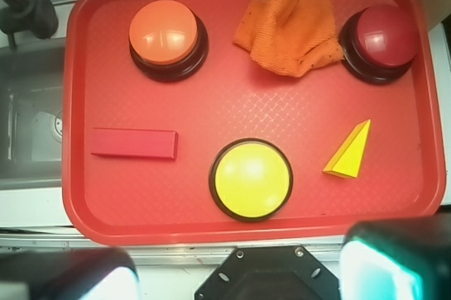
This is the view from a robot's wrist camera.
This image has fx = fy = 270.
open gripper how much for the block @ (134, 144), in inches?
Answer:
1.1 inches
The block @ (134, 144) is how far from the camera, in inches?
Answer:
11.1 inches
